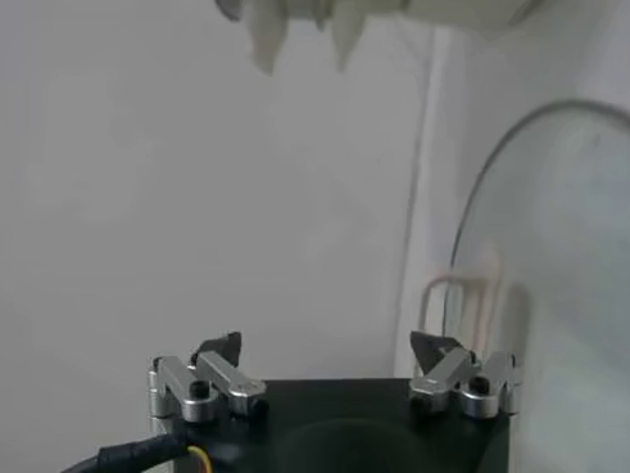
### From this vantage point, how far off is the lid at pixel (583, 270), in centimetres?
23.2 centimeters

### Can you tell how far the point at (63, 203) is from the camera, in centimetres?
64.9 centimeters

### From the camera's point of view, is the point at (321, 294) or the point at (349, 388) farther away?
The point at (321, 294)

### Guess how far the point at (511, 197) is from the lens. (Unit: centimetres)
31.4 centimeters

